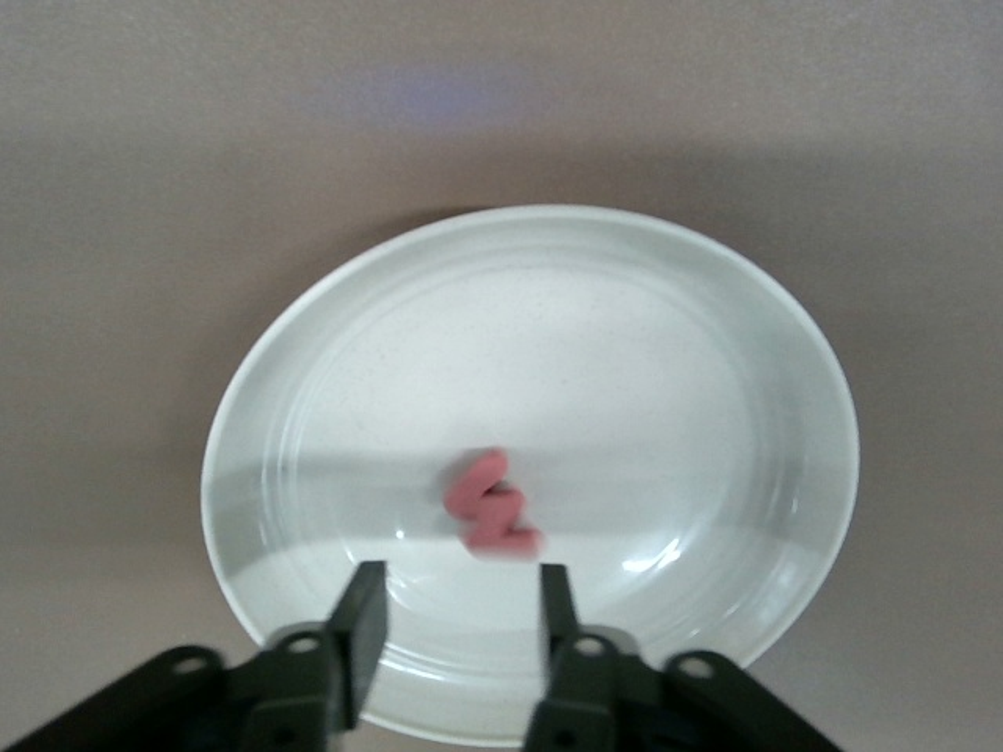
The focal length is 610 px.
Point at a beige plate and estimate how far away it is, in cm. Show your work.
Location: (314, 361)
Endpoints: (217, 577), (834, 357)
Size in pixels = √((834 − 217)² + (577 − 357)²) = 655 px
Real size ≈ 19.1 cm
Depth = focal length × real size ÷ size in pixels = 610 × 19.1 ÷ 655 = 17.8 cm
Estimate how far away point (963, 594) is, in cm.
24.5
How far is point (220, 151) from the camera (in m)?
0.158
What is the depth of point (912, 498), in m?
0.222
